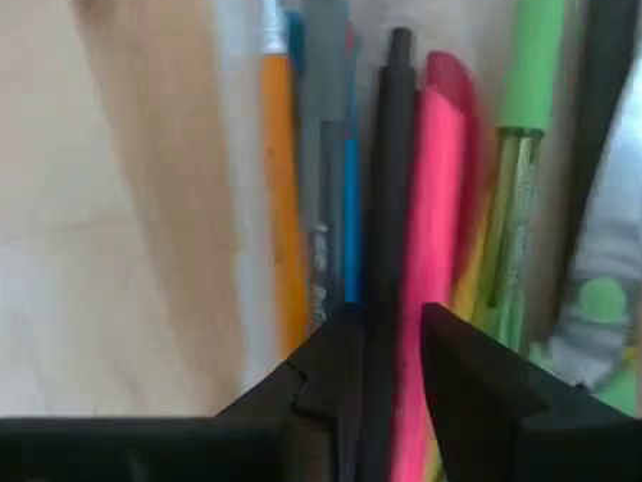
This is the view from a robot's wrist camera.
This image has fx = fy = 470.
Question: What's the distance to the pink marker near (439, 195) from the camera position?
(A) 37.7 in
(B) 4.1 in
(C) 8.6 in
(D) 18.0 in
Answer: (B)

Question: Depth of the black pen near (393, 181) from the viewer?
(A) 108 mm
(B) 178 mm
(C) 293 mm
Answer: (A)

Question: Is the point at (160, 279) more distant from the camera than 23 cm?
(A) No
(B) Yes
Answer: (A)

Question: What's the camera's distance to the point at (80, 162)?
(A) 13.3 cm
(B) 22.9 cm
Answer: (A)

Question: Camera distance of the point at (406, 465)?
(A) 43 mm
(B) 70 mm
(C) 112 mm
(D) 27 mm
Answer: (C)

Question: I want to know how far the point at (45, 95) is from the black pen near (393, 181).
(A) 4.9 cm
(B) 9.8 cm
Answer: (B)

